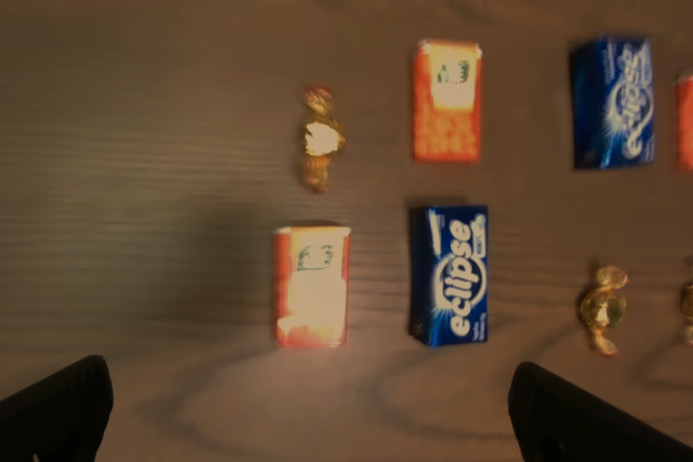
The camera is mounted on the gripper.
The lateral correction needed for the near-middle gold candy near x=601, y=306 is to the right.
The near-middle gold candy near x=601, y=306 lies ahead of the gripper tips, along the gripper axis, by 160 millimetres.
